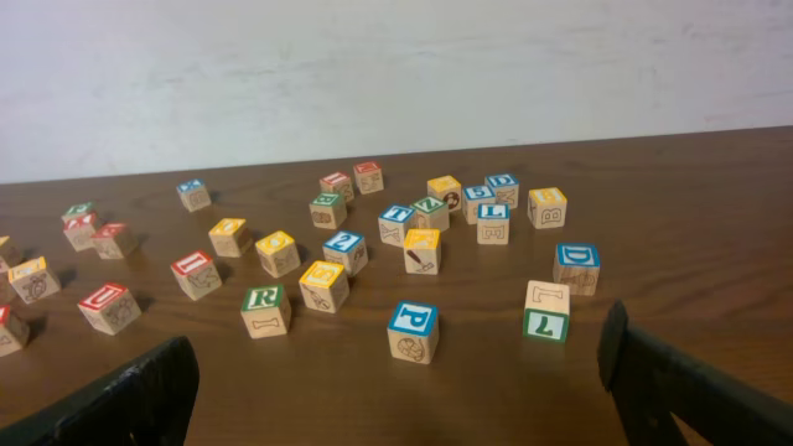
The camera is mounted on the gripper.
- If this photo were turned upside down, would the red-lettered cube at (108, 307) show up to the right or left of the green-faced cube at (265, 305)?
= right
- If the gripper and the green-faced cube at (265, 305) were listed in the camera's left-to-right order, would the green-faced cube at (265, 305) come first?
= yes
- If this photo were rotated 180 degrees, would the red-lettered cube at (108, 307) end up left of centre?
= no
